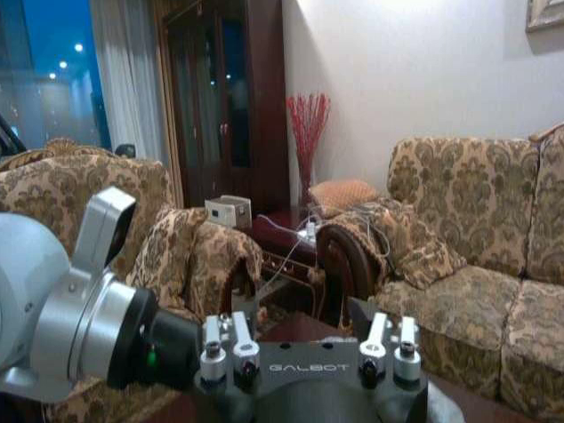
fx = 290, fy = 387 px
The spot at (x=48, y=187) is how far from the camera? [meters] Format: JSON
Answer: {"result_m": 1.39}
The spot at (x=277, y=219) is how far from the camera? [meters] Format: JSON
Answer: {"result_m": 2.48}
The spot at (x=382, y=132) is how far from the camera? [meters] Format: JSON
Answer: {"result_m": 2.23}
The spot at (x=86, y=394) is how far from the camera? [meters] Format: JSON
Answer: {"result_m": 0.98}
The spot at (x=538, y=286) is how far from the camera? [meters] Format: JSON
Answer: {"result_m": 1.32}
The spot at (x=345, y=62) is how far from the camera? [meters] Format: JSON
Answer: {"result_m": 2.38}
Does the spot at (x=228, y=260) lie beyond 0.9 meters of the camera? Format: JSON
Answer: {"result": true}
